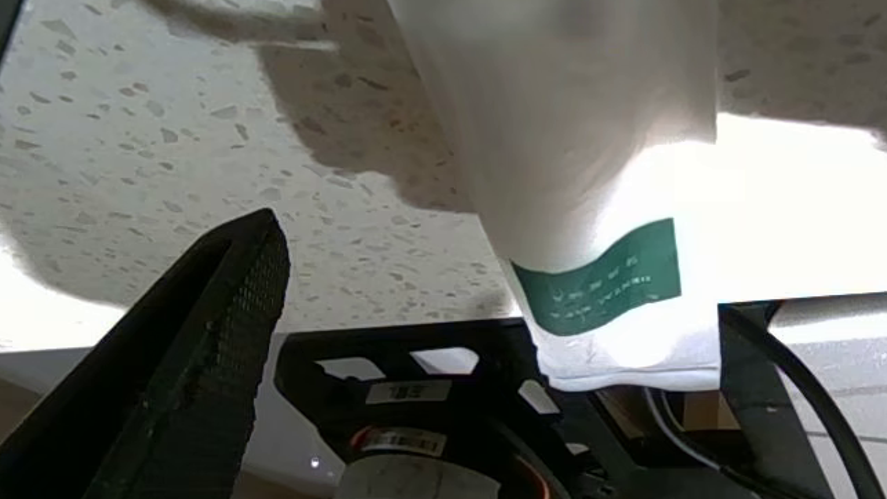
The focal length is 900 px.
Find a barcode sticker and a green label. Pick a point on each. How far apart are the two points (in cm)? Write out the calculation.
Barcode sticker: pixel (385, 393), depth ≈ 36.8 cm
Green label: pixel (581, 297), depth ≈ 15.0 cm
Difference in the image plane ≈ 8.1 cm
Depth difference = 36.8 - 15.0 = 21.8 cm
Straight-line distance = √(difference in the image plane² + depth difference²) = √(8.1² + 21.8²) = 23.3 cm
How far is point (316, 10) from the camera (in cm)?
11.4
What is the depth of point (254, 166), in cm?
15.3
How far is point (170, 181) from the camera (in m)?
0.161
